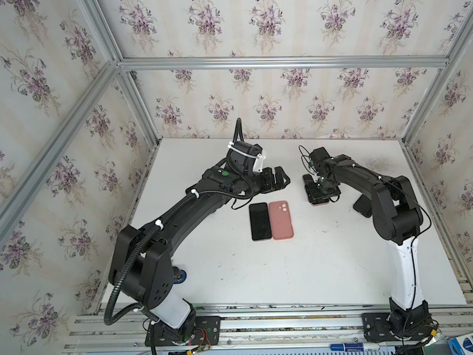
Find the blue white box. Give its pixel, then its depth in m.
(465, 345), 0.715 m
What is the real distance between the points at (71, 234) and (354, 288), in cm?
86.0
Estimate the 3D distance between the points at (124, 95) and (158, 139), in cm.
26.4
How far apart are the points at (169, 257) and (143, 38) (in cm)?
86.0
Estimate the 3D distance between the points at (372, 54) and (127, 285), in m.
1.043
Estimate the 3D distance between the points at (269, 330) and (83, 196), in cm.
68.2
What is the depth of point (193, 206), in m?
0.516
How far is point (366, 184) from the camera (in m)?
0.645
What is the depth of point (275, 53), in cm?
101.3
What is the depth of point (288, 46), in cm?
99.2
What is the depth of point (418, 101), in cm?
115.4
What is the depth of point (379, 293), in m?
0.801
